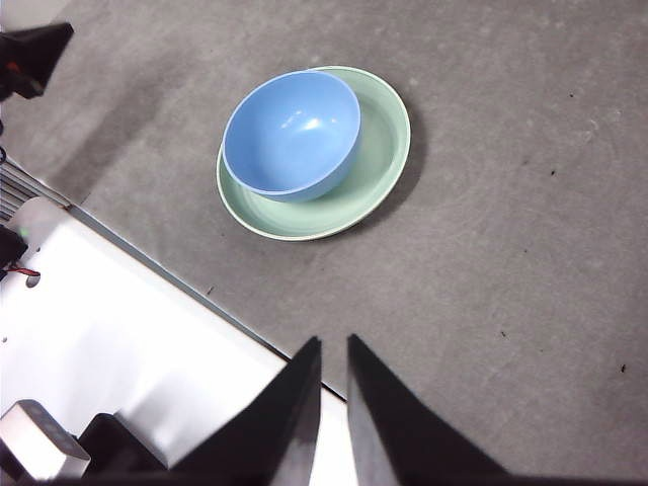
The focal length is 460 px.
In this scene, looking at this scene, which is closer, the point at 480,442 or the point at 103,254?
the point at 480,442

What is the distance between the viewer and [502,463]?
32.0 cm

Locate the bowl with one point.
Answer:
(292, 133)

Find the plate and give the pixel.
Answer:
(387,141)

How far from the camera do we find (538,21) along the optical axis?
1.501ft

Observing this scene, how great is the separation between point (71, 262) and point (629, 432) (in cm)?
53.2

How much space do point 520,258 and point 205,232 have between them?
30.2 centimetres

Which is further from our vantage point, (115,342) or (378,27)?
(378,27)

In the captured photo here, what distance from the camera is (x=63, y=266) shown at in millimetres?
501

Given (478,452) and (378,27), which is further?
(378,27)

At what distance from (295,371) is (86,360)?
1.389 feet

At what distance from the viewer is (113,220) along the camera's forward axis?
512mm

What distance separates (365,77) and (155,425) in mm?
382

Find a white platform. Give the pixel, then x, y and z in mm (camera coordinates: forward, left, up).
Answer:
(111,334), at (449, 215, -91)

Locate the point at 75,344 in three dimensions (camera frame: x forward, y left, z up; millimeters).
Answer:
(456, 255, -102)

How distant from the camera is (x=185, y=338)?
1.397ft

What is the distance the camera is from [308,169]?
45.5cm

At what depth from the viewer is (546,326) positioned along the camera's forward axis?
347 mm

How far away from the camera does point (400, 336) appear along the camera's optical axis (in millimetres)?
373

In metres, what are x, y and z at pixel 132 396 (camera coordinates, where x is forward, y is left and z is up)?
(0.416, 0.181, -0.140)
